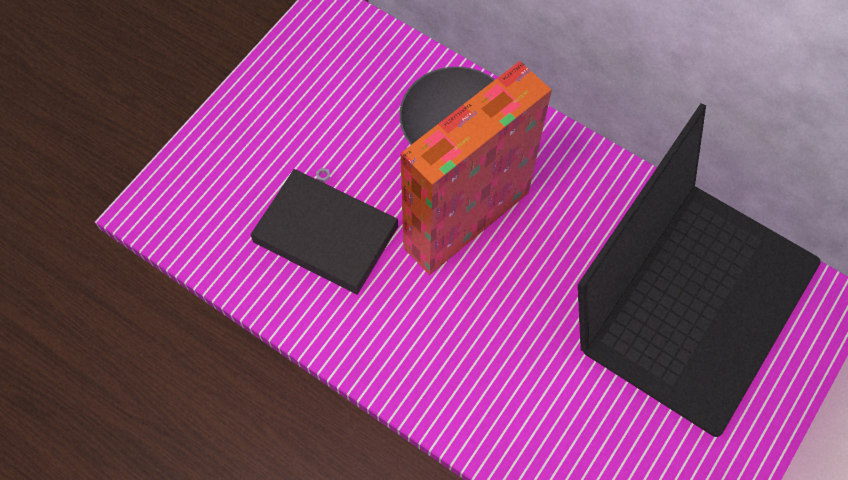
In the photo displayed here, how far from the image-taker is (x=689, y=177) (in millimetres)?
1423

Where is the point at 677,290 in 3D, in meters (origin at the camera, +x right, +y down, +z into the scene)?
(0.355, 0.071, 1.409)

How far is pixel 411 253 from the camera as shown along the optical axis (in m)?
1.430

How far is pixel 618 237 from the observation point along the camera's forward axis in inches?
48.97

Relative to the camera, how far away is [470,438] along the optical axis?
1333mm

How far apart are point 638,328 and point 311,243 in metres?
0.470

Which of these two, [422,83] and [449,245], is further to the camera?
[422,83]

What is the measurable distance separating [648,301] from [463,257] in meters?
0.267

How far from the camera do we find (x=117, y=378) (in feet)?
6.832

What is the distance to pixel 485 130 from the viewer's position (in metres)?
1.205

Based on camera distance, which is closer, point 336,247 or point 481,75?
point 336,247

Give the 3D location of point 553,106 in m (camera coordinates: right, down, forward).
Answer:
(0.232, -0.240, 1.803)

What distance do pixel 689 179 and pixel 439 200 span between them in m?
0.411

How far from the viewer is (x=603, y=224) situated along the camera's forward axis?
1465 mm

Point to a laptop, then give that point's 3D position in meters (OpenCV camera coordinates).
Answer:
[689, 292], at (0.372, 0.074, 1.408)

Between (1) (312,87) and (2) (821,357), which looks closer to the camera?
(2) (821,357)

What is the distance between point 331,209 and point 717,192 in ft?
2.258

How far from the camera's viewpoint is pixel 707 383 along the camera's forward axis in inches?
53.32
